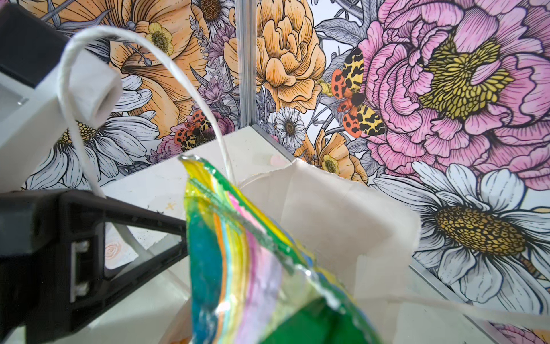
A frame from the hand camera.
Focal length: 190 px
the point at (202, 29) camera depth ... 47.3 cm
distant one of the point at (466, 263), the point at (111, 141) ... The point at (111, 141)
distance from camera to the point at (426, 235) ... 38.6 cm
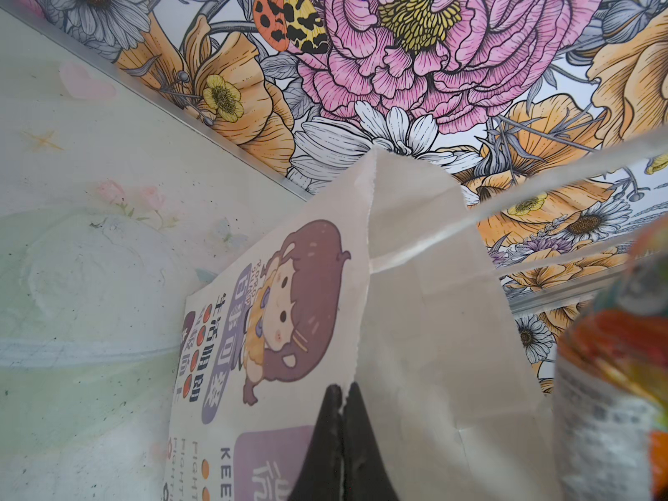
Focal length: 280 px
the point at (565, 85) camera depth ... 34.9 cm
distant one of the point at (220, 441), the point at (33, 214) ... The point at (33, 214)
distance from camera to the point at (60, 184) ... 28.3 cm
